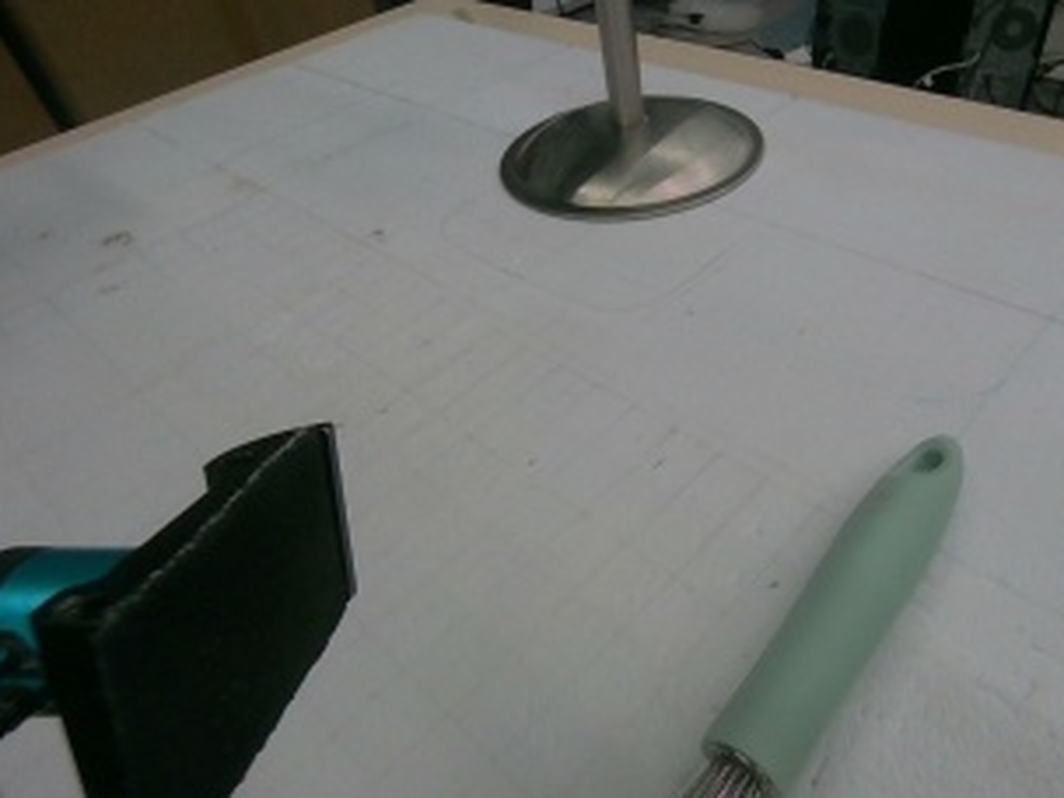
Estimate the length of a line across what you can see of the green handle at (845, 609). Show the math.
Physical span ≈ 2.2 cm
Endpoints: (808, 585), (884, 635)
Span in pixels = √((884 − 808)² + (635 − 585)²) = 91 px
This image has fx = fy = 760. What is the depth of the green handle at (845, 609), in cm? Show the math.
Depth = focal length × physical span ÷ span in pixels = 760 × 2.2 ÷ 91 = 18.4 cm
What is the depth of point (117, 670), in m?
0.055
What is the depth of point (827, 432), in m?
0.252
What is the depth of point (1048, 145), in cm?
38.0
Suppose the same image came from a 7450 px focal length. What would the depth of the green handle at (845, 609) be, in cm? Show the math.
Depth = focal length × physical span ÷ span in pixels = 7450 × 2.2 ÷ 91 = 180.1 cm
